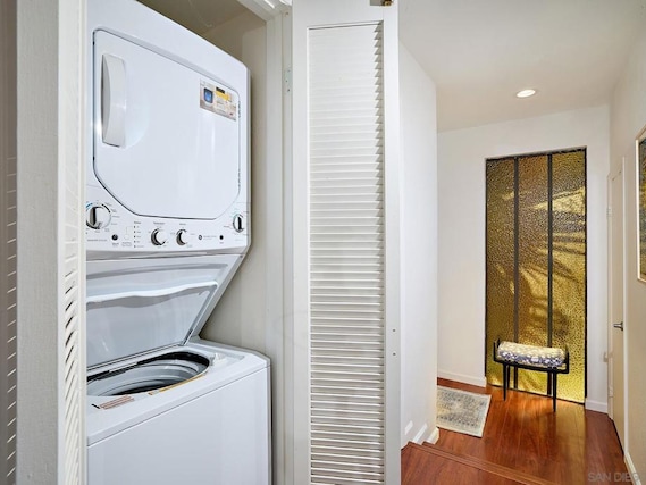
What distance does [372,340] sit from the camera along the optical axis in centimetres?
125

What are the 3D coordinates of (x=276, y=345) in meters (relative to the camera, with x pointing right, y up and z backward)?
(-0.18, -0.39, -1.36)

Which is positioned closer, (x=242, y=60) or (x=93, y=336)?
(x=93, y=336)

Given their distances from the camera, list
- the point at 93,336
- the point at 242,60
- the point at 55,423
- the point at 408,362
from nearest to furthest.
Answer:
1. the point at 55,423
2. the point at 93,336
3. the point at 242,60
4. the point at 408,362

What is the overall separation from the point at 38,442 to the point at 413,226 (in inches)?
90.0

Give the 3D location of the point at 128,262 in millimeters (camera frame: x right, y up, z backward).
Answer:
(-562, -59, -1030)

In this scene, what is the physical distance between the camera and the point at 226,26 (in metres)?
1.49

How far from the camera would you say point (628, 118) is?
227cm

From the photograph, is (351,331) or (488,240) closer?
(351,331)

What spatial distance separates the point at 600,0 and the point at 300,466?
2467mm

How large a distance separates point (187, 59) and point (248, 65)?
360mm

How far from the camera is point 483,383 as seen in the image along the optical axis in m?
3.64

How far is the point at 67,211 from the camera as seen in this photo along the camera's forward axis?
48 centimetres

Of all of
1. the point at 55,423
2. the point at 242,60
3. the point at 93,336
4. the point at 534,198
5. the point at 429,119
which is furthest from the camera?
the point at 534,198

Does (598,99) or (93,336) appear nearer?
(93,336)

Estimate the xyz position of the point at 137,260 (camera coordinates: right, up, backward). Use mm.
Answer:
(-545, -53, -1049)

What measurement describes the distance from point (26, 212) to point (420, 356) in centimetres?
253

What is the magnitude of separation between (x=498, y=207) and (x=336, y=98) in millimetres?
2967

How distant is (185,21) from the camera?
151 centimetres

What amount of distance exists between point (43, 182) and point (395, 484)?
53.1 inches

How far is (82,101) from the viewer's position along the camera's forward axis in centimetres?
63

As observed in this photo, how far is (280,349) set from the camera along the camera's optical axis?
4.42ft

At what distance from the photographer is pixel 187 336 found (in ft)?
4.85
